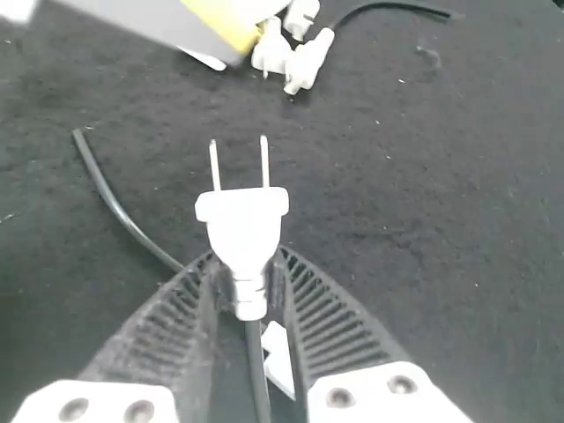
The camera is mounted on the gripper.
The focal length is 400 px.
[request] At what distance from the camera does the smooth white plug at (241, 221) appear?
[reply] ~12.1 centimeters
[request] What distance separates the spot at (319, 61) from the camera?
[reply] ~22.9 centimeters
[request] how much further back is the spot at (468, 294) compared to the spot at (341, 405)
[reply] ~13.9 centimeters
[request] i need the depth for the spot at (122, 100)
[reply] ~20.2 centimeters
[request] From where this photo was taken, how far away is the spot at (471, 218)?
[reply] ~23.4 centimeters
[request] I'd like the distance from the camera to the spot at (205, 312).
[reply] ~10.0 centimeters
